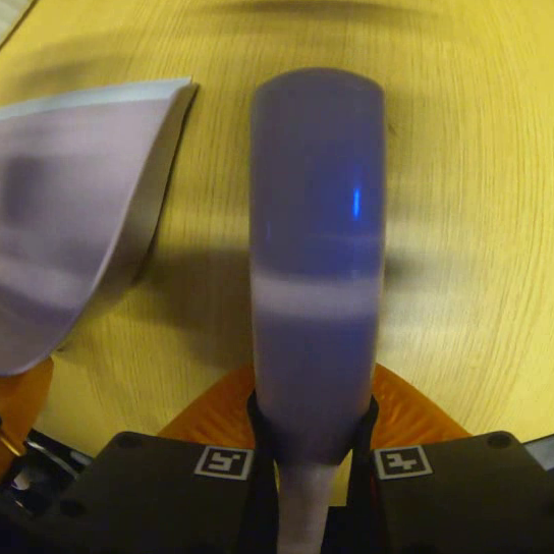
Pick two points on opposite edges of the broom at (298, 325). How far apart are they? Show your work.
Physical size ~ 3.4 cm
Opposite edges: (253, 325), (378, 325)
Size in pixels = 378 - 253 = 125 px
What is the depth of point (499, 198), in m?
0.13
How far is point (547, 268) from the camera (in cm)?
12.9
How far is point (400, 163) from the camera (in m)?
0.13
